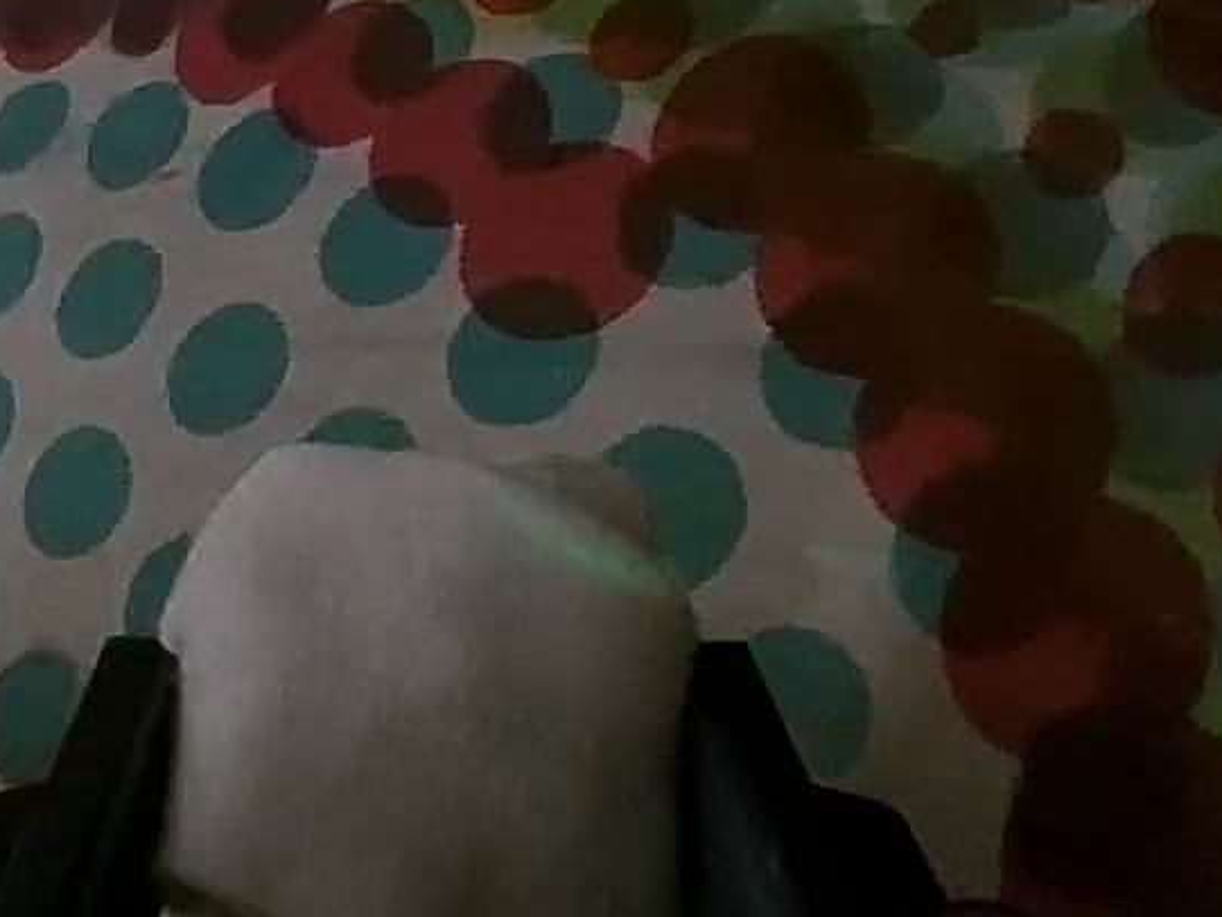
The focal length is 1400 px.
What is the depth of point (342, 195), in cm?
23.9
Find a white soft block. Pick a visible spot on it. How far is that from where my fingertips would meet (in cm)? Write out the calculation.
Where the fingertips would meet: at (428, 707), depth ≈ 12.9 cm
White soft block: at (428, 660), depth ≈ 10.9 cm
Ahead = object depth - fingertip depth = 10.9 - 12.9 = -2.0 cm
Right of the fingertips ≈ 0.0 cm
Down from the fingertips ≈ -1.0 cm
Straight-line distance = √(ahead² + right² + down²) = √((-2.0)² + 0.0² + (-1.0)²) = 2.2 cm
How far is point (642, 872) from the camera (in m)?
0.104
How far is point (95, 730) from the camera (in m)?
0.105
